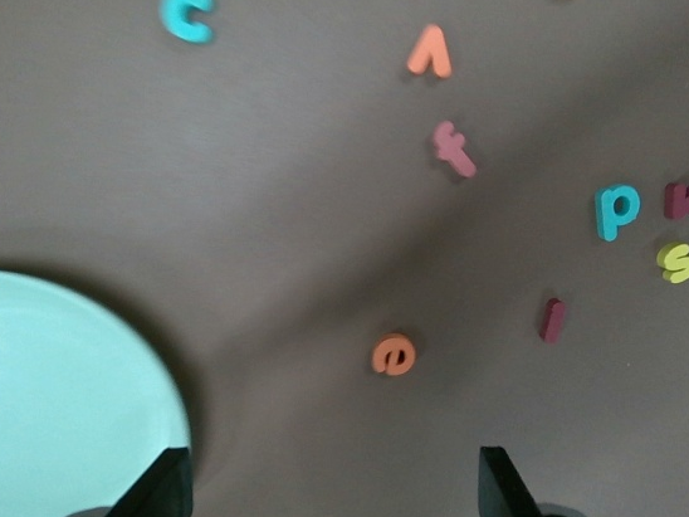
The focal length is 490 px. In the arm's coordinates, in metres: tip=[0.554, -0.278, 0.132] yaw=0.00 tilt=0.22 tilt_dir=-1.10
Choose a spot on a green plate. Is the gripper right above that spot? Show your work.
Green plate: at (71, 405)
Going straight down, the gripper lands at: (327, 315)
Offset right in the image ≈ -0.151 m
Offset up in the image ≈ -0.043 m
Image right, in the arm's axes = (cos(yaw), sin(yaw)) = (cos(0.00), sin(0.00)) = (1.000, 0.000)
Image up, in the arm's axes = (-sin(yaw), cos(yaw)) = (0.000, 1.000)
Move = offset right * image right + offset up * image up = -0.151 * (1.000, 0.000) + (-0.043) * (0.000, 1.000) = (-0.151, -0.043) m
New position = tip + move = (0.554, -0.278) + (-0.151, -0.043) = (0.403, -0.321) m
Length of the move = sqrt((-0.151)^2 + (-0.043)^2) = 0.157 m
Lined up (within 0.02 m)? 0.157 >= 0.02, so no
